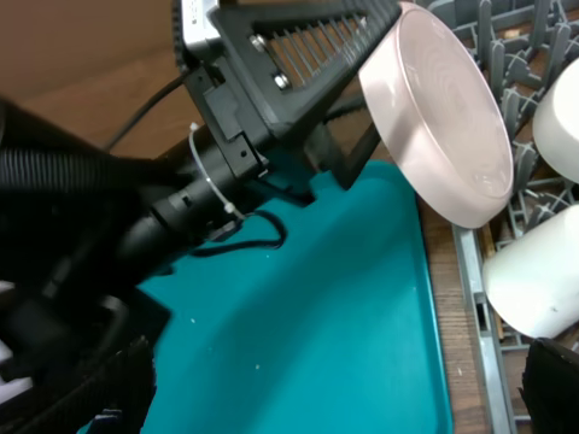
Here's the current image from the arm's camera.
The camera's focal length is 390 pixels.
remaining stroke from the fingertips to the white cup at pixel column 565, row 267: 14.1 centimeters
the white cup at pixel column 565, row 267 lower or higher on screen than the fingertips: higher
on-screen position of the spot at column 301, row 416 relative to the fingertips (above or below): below
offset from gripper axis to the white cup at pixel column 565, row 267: right 14.4 centimeters, down 6.2 centimeters
